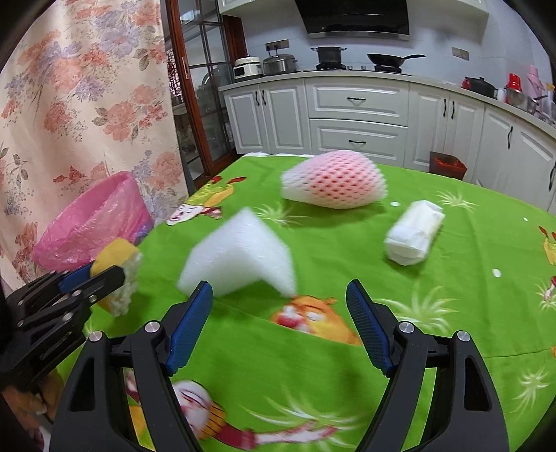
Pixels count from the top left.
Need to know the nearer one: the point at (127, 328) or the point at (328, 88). The point at (127, 328)
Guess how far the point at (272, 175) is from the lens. Around 34.4 cm
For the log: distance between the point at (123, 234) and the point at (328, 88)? Around 151.1 cm
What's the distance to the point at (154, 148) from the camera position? Around 52.1 cm
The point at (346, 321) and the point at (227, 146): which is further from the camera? The point at (227, 146)
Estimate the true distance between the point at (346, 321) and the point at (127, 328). Around 20.8 cm
